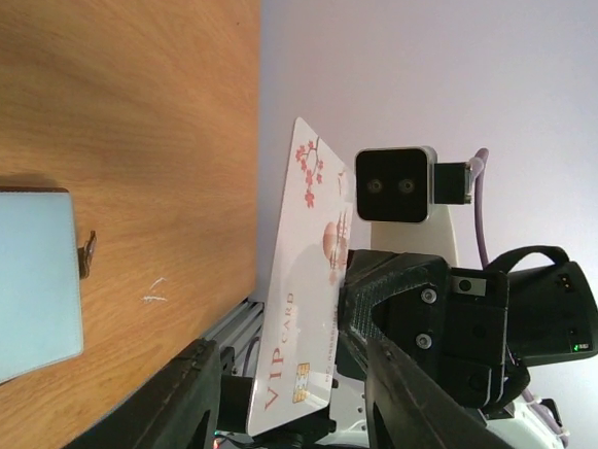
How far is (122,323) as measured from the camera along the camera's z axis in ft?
1.05

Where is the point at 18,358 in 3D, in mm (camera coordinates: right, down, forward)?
(-143, 68, 201)

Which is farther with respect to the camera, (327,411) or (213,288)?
(213,288)

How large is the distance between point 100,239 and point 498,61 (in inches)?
27.51

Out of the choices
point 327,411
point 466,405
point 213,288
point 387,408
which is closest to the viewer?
point 387,408

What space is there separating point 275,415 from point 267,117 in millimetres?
690

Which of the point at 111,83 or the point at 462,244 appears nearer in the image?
the point at 111,83

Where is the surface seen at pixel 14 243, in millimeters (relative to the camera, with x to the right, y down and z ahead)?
(-142, 10, 197)

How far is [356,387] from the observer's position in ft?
1.52

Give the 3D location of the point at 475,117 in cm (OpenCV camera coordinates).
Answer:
(30.7, -18.6, 70.4)

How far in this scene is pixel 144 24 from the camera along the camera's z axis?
0.34 m

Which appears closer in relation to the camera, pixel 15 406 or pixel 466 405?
pixel 466 405

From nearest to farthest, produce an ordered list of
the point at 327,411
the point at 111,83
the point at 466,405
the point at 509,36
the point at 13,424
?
the point at 466,405, the point at 13,424, the point at 111,83, the point at 327,411, the point at 509,36

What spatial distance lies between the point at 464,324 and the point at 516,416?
213 millimetres

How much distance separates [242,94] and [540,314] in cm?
51.7

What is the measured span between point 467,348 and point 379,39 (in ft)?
2.16

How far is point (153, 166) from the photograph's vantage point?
363mm

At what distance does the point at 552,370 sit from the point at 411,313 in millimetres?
668

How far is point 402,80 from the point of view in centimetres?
71.8

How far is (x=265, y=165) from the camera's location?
0.75m

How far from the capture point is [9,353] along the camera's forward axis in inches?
7.76

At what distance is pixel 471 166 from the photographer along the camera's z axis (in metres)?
0.22

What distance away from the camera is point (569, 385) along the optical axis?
69.6 centimetres
